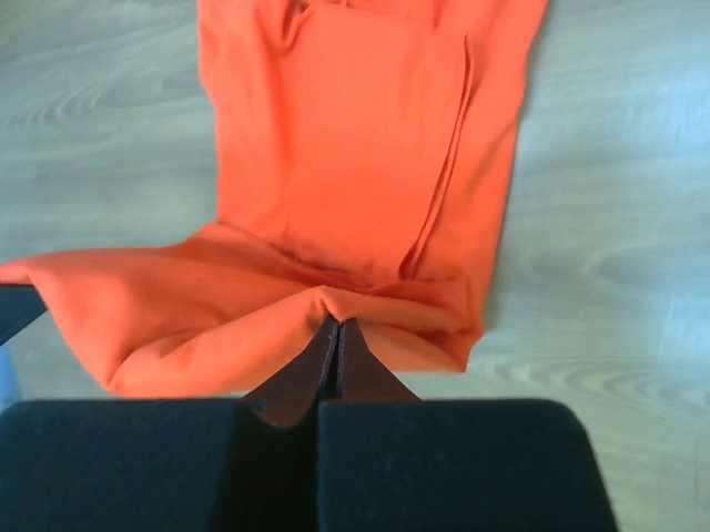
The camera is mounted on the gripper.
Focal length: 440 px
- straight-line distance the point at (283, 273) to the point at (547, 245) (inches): 6.6
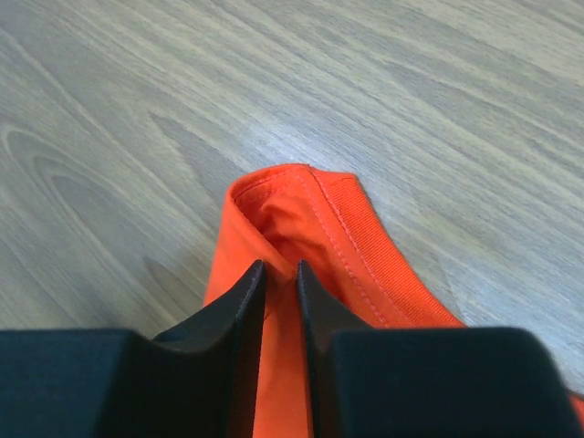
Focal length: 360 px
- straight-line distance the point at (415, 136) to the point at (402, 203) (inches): 1.3
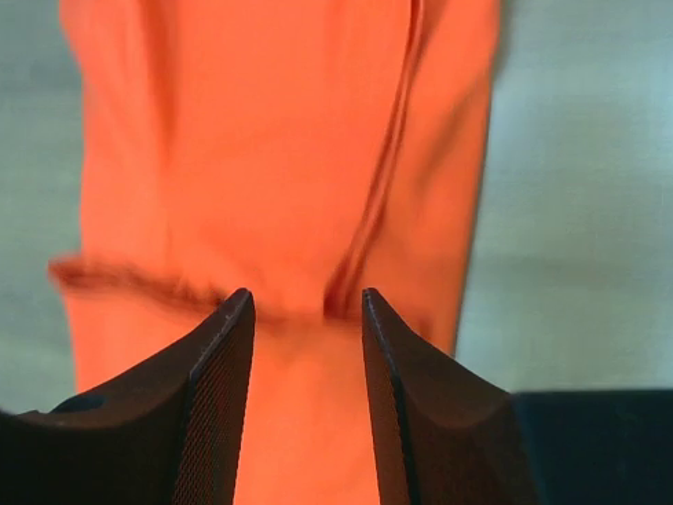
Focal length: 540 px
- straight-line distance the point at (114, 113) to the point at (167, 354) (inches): 8.6
